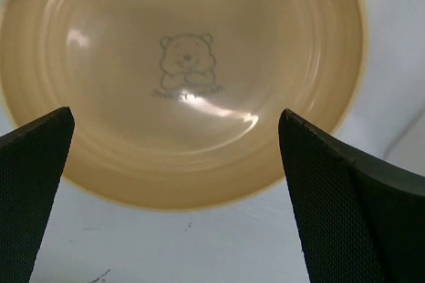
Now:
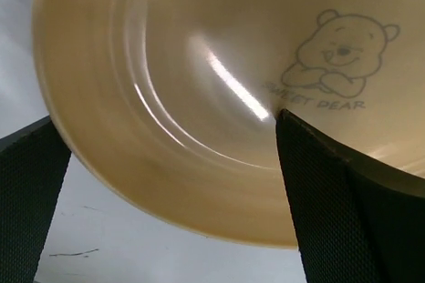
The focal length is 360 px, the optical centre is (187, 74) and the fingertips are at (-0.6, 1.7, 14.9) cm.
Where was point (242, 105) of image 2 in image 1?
[145, 110]
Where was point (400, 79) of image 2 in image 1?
[233, 64]
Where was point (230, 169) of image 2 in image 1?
[161, 159]
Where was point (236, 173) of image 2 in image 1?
[165, 160]
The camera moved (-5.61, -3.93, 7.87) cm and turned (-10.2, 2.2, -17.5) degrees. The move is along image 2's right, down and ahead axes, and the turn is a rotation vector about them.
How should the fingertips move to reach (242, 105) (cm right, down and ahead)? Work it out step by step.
Match in image 1: (145, 110)
Lens distortion: small
With the camera's turn undone = (145, 110) rotated by (10.2, -2.2, 17.5) degrees = (132, 30)
Disparity in x = 132 - 242 = -110 px
Pixels from centre = 132 - 187 = -55 px
Depth = (focal length * move right - pixels from centre * move ahead) / disparity = (360 * (-5.61) - (-55) * 7.87) / (-110) = (-2019.6 - (-432.85)) / (-110) = -1586.75 / (-110) = 14.4 cm
Right of the camera = (x - centre x) * depth / focal length = (242 - 187) * 14.4 / 360 = 2.2 cm
Down from the camera = (y - centre y) * depth / focal length = (105 - 74) * 14.4 / 360 = 1.2 cm
From the fingertips = (right, down, depth) - fingertips = (2.2, 1.2, 14.4) - (-0.6, 1.7, 14.9) = (2.8, -0.5, -0.5) cm
Between the fingers? maybe
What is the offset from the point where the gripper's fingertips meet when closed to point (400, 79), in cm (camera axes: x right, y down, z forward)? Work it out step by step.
Match in image 1: (233, 64)
Lens distortion: small
With the camera's turn undone = (233, 64) rotated by (10.2, -2.2, 17.5) degrees = (231, 13)
Disparity in x = 231 - 400 = -169 px
Pixels from centre = 231 - 187 = 44 px
Depth = (focal length * move right - pixels from centre * move ahead) / disparity = (360 * (-5.61) - 44 * 7.87) / (-169) = (-2019.6 - 346.28) / (-169) = -2365.88 / (-169) = 14.0 cm
Right of the camera = (x - centre x) * depth / focal length = (400 - 187) * 14.0 / 360 = 8.3 cm
Down from the camera = (y - centre y) * depth / focal length = (79 - 74) * 14.0 / 360 = 0.2 cm
From the fingertips = (right, down, depth) - fingertips = (8.3, 0.2, 14.0) - (-0.6, 1.7, 14.9) = (8.9, -1.5, -0.9) cm
Between the fingers? no
